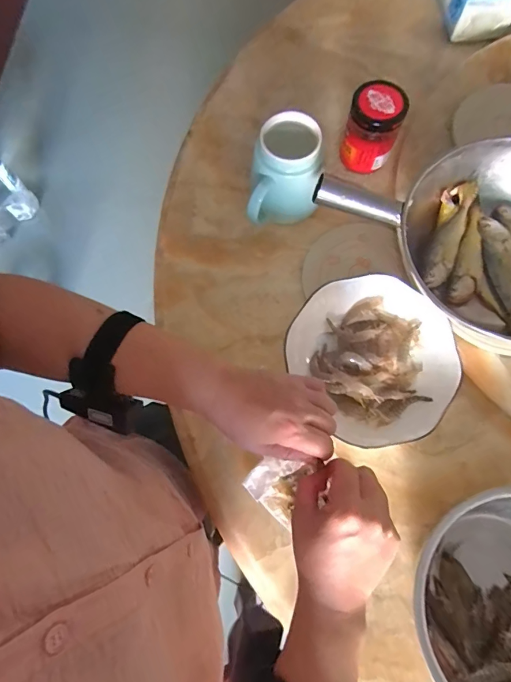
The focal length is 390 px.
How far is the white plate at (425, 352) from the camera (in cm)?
45.7
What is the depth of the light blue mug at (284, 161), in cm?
47.7
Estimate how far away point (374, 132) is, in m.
0.475
